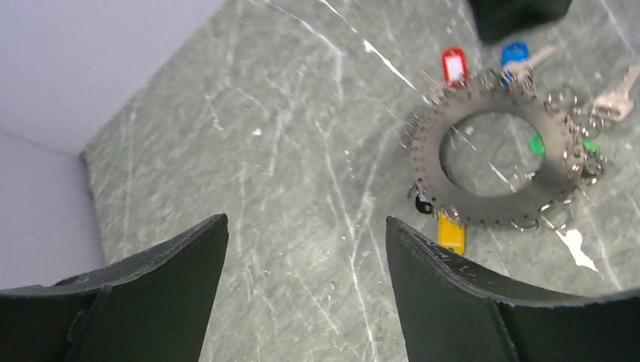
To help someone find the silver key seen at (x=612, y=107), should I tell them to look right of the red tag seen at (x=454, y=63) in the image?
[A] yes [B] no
[A] yes
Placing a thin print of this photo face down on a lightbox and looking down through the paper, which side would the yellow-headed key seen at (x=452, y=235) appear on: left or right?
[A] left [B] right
[A] left
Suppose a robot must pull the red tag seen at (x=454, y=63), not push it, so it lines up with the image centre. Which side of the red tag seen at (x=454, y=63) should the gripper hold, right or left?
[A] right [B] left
[B] left
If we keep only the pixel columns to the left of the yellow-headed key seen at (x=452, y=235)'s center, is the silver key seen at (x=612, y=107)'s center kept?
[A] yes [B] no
[B] no
